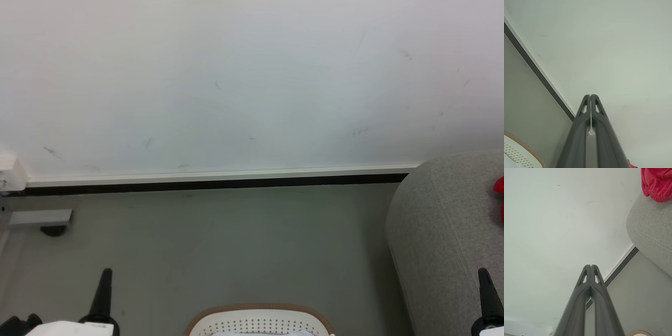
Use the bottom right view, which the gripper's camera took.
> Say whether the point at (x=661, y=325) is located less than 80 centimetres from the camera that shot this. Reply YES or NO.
YES
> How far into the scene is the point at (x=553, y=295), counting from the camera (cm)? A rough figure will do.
84 centimetres
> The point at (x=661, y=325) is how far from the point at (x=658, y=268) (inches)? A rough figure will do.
11 inches
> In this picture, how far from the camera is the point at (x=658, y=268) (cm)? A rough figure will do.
57 centimetres
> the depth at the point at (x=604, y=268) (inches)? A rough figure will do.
31 inches
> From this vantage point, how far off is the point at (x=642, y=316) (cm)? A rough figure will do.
52 centimetres
